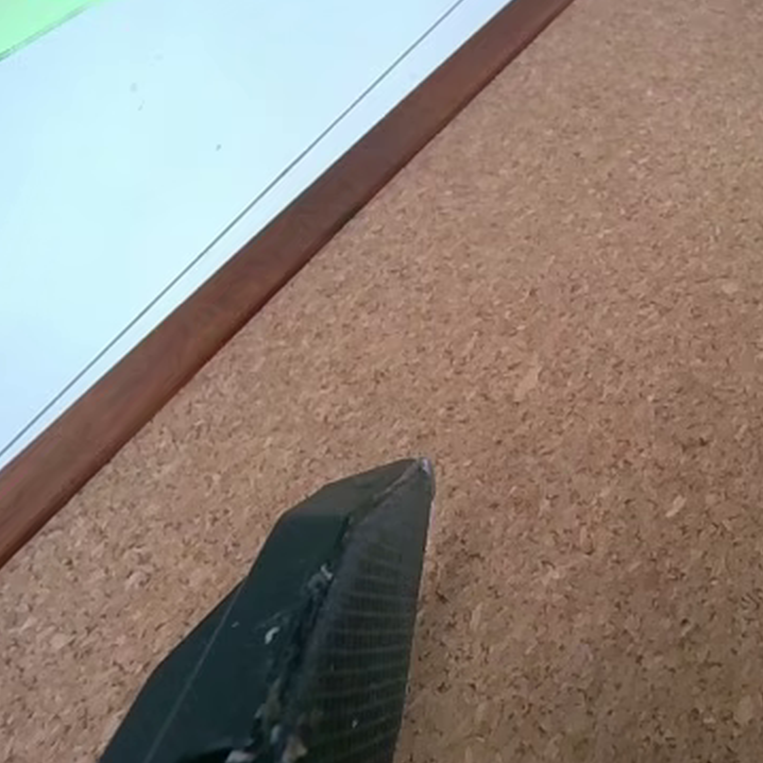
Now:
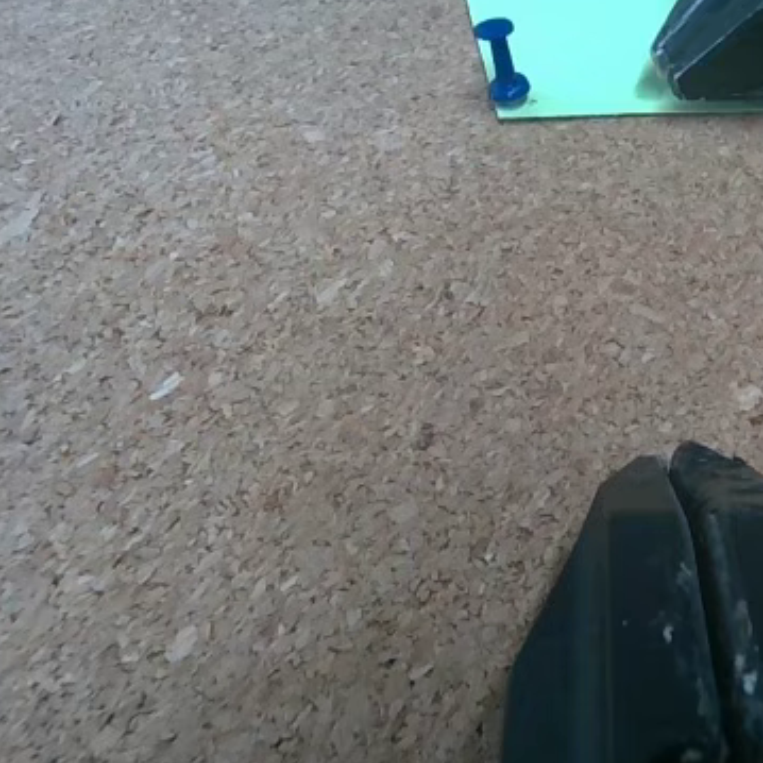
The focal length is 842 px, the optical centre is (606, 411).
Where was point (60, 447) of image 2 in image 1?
[609, 557]
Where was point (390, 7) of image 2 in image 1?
[759, 166]
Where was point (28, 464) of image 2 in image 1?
[590, 571]
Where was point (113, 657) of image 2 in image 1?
[694, 722]
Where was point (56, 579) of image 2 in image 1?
[635, 660]
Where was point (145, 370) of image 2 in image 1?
[655, 494]
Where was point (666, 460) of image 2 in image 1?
out of view
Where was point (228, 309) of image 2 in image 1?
[704, 441]
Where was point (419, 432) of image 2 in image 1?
out of view
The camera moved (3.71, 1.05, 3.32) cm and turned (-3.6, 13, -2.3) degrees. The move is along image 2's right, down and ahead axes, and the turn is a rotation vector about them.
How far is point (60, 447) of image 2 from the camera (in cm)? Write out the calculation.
In image 1: (609, 557)
Lens distortion: too large to triangulate
Depth ≈ 10.5 cm
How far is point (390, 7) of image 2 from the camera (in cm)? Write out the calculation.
In image 1: (759, 166)
Lens distortion: small
With the camera's turn undone = (759, 166) rotated by (3.6, -13, 2.3) degrees = (578, 114)
Shift in x = 578 − 390 = 188 px
Pixels from centre = 578 − 606 = -28 px
Depth = (focal length × move right − pixels from centre × move ahead) / shift = (842 × 3.71 − (-28) × 3.32) / 188 = (3123.82 − (-92.96)) / 188 = 3216.78 / 188 = 17.1 cm
